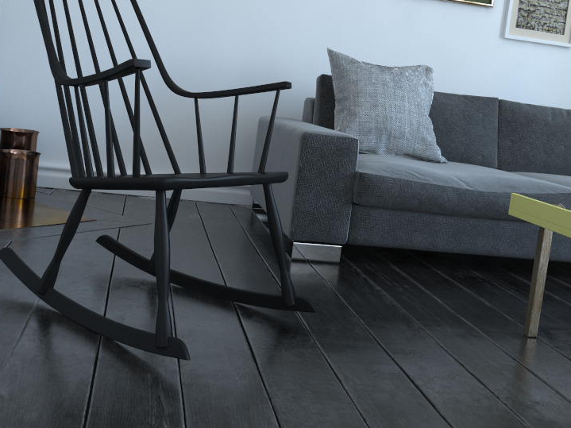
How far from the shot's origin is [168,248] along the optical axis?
154 cm

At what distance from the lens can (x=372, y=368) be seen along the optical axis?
5.47 feet

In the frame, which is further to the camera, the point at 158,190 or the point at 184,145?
the point at 184,145

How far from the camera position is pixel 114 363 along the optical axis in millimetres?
1512

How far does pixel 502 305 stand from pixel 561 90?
2069 mm

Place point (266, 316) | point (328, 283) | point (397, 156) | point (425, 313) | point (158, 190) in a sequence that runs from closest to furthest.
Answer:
point (158, 190) → point (266, 316) → point (425, 313) → point (328, 283) → point (397, 156)

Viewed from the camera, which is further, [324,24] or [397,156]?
[324,24]

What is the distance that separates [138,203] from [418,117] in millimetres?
1382

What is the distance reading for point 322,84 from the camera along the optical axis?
3293mm

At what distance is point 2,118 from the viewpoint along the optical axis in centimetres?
339

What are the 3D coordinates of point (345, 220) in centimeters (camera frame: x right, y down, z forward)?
(22, 2, 260)

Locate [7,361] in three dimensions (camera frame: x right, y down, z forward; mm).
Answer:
(-562, 296, 1458)

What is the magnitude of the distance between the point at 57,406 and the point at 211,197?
238cm

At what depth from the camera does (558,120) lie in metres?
3.54

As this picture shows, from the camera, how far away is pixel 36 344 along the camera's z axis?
1.56m

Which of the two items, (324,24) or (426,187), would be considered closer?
(426,187)

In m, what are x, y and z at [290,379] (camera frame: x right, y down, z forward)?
(0.01, 0.35, 1.54)

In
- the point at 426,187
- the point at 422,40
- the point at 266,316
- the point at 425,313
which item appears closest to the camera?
the point at 266,316

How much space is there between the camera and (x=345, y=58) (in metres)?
3.13

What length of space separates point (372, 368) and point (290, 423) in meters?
0.37

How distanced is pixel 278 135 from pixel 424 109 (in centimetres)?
70

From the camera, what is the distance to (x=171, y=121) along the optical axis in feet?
11.6

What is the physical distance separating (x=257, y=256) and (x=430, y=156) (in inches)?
38.1
